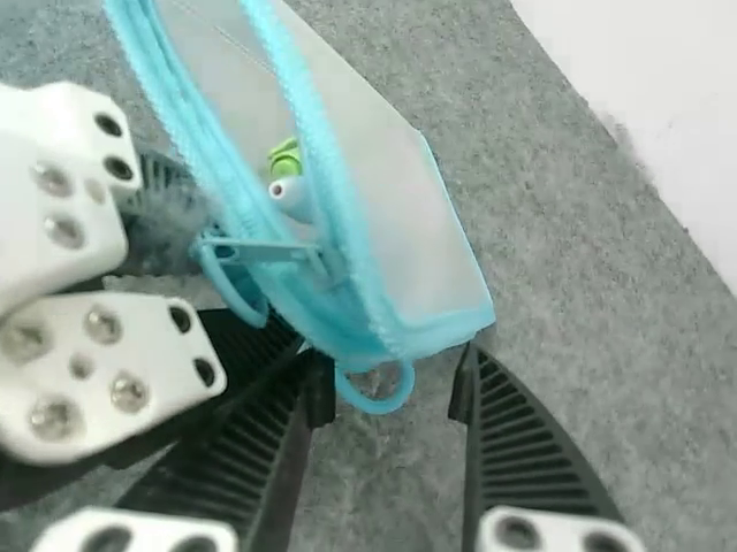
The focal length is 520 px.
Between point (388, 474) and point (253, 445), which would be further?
point (388, 474)

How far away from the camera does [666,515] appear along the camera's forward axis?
0.947 ft

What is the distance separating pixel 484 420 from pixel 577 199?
29.6cm

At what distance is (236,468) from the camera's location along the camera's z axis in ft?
0.299

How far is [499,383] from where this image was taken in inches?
4.64

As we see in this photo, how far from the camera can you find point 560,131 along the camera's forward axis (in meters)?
0.384

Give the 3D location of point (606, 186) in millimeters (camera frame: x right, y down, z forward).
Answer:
(165, -65, 377)

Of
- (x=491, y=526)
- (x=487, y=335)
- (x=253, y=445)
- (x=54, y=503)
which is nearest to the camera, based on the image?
(x=491, y=526)

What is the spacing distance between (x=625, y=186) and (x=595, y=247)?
0.066 metres

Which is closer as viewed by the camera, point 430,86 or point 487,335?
point 487,335

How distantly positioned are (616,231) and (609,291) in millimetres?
49

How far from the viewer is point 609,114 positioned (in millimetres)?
406

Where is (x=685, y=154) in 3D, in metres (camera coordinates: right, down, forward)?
(0.228, -0.091, 0.388)

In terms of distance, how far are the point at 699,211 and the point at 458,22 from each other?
229 millimetres

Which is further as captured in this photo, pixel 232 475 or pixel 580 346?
pixel 580 346

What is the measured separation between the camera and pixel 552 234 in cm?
34.3

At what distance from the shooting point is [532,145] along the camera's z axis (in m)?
0.370

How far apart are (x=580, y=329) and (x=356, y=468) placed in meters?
0.165

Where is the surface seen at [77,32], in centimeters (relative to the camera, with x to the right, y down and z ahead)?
(-16.5, -13.4, 28.5)

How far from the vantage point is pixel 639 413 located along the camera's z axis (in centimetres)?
31.0

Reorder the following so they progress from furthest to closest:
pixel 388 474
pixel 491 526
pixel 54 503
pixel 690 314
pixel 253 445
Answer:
1. pixel 690 314
2. pixel 388 474
3. pixel 54 503
4. pixel 253 445
5. pixel 491 526

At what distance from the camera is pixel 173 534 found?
0.075 m

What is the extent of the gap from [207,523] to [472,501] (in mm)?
41
